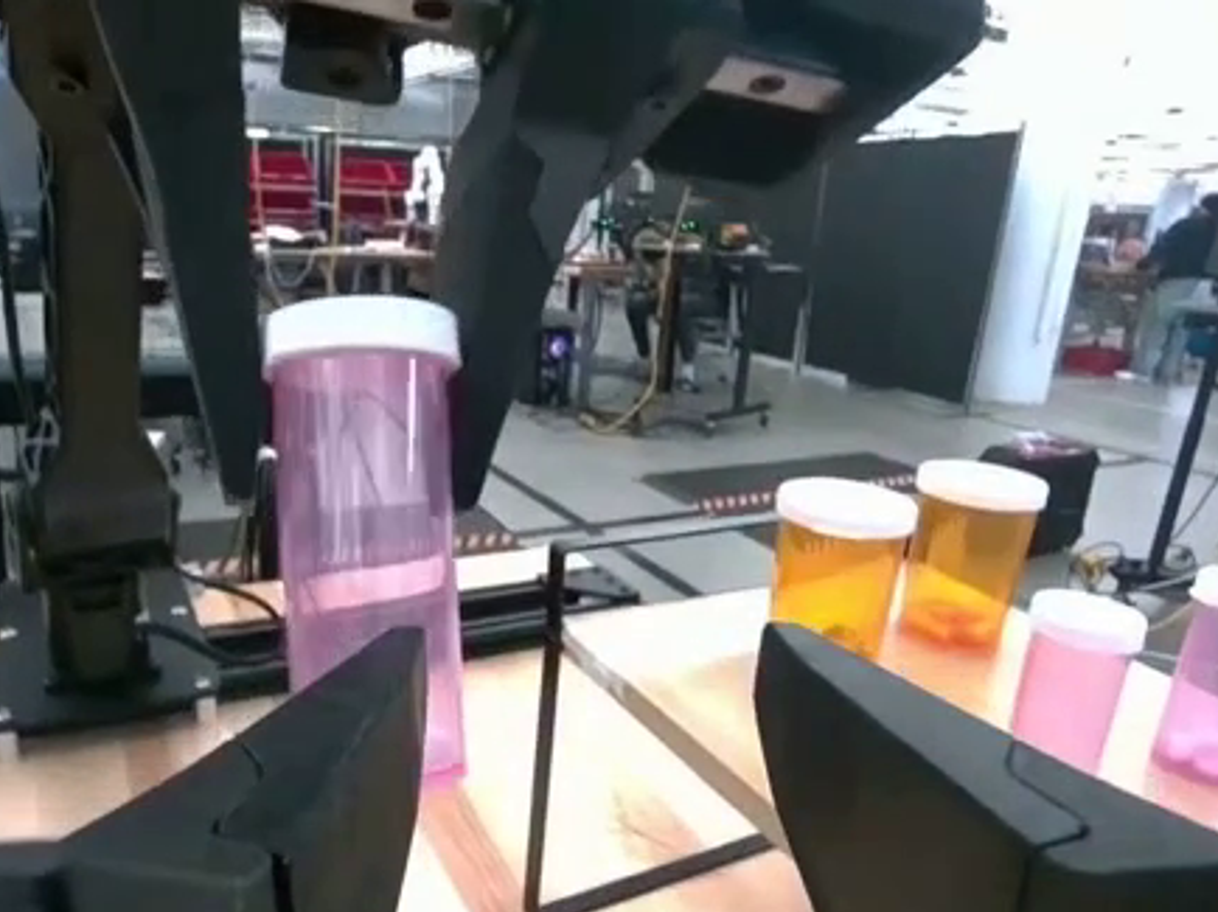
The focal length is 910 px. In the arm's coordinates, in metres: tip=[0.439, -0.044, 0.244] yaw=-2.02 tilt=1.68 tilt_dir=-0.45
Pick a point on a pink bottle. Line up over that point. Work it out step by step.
Pink bottle: at (363, 349)
Spot straight below the gripper: below the image
Offset right in the image ≈ -0.029 m
Offset up in the image ≈ 0.017 m
Image right, in the arm's axes = (cos(yaw), sin(yaw)) = (cos(-2.02), sin(-2.02)) = (-0.434, -0.901)
Image up, in the arm's axes = (-sin(yaw), cos(yaw)) = (0.901, -0.434)
Move = offset right × image right + offset up × image up = -0.029 × (-0.434, -0.901) + 0.017 × (0.901, -0.434) = (0.028, 0.019) m
New position = tip + move = (0.439, -0.044) + (0.028, 0.019) = (0.467, -0.025) m
Distance to move = √(0.028² + 0.019²) = 0.034 m
Lined up before moving (within 0.02 m)? 0.034 ≥ 0.02, so no
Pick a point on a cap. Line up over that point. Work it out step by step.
Cap: at (980, 486)
Spot straight below the gripper: below the image
Offset right in the image ≈ 0.166 m
Offset up in the image ≈ 0.225 m
Image right, in the arm's axes = (cos(yaw), sin(yaw)) = (cos(-2.02), sin(-2.02)) = (-0.434, -0.901)
Image up, in the arm's axes = (-sin(yaw), cos(yaw)) = (0.901, -0.434)
Move = offset right × image right + offset up × image up = 0.166 × (-0.434, -0.901) + 0.225 × (0.901, -0.434) = (0.131, -0.247) m
New position = tip + move = (0.439, -0.044) + (0.131, -0.247) = (0.570, -0.291) m
Distance to move = √(0.131² + (-0.247)²) = 0.280 m
Lined up before moving (within 0.02 m)? 0.280 ≥ 0.02, so no
